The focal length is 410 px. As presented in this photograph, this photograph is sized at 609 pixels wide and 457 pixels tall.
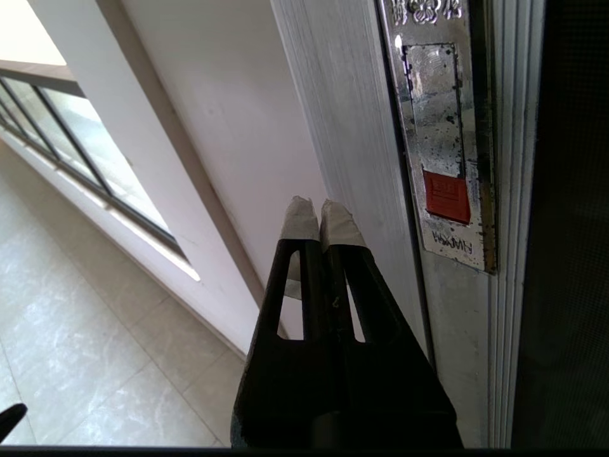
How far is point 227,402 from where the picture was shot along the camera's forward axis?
1.67 meters

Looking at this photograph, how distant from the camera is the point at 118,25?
67.8 centimetres

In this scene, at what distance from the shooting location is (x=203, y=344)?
75.48 inches

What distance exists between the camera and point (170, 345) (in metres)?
1.97

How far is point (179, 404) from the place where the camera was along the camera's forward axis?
68.04 inches

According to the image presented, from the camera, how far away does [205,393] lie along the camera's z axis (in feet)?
5.68

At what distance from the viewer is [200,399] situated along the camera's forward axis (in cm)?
172.0

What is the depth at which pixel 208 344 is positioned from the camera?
191.3cm
